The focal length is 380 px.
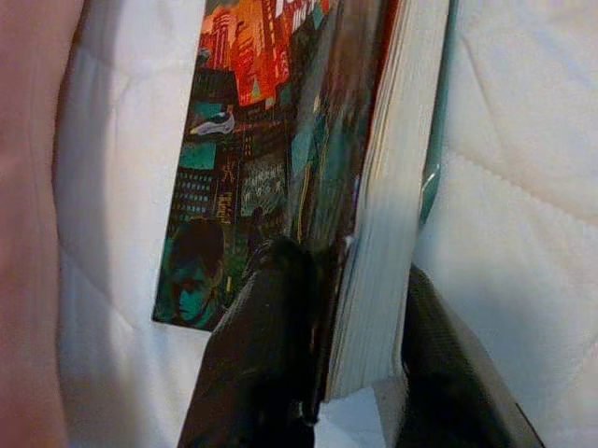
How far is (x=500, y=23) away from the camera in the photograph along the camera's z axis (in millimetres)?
132

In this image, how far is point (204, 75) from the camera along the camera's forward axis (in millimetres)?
169

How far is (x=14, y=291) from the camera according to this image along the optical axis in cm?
14.2

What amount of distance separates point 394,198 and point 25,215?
0.486ft

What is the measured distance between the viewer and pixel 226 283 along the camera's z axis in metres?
0.135

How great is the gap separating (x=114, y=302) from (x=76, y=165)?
0.074 meters

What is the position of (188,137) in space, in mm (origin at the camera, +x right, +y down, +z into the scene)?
(-48, -37, 165)

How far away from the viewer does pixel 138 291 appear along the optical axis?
0.486 ft

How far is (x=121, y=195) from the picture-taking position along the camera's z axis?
167 mm

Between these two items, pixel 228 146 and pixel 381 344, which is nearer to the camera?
pixel 381 344

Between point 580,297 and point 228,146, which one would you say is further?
point 228,146

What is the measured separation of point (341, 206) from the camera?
0.074m

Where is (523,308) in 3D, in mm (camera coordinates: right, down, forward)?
(68, 26, 114)

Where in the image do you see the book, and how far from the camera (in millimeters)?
(291, 140), 140 millimeters

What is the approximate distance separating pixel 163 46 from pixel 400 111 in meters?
0.144

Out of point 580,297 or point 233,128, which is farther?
point 233,128

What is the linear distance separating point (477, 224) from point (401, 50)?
0.068 meters

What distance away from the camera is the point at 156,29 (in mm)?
183
